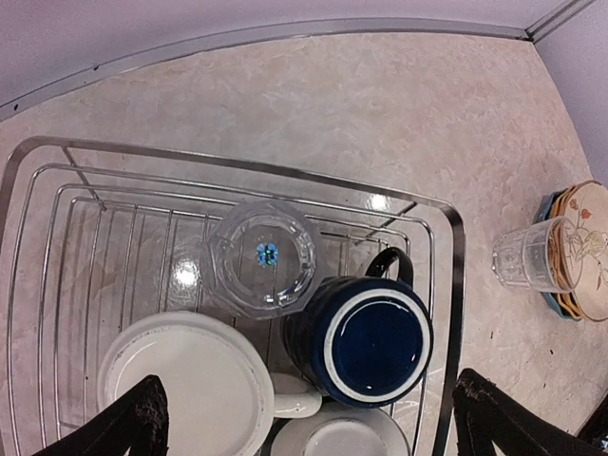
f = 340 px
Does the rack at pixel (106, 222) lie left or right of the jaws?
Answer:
left
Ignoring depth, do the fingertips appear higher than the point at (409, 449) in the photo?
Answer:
yes
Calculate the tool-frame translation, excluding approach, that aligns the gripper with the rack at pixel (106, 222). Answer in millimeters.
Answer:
173 mm to the left, then 22 mm down
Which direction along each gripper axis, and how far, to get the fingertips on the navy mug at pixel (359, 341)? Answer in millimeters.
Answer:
31 mm to the right, then 53 mm down, then 76 mm forward
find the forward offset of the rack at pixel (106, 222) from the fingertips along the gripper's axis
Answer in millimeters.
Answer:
173 mm
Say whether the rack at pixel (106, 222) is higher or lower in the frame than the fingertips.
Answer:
higher
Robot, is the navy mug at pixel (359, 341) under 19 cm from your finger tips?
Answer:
yes
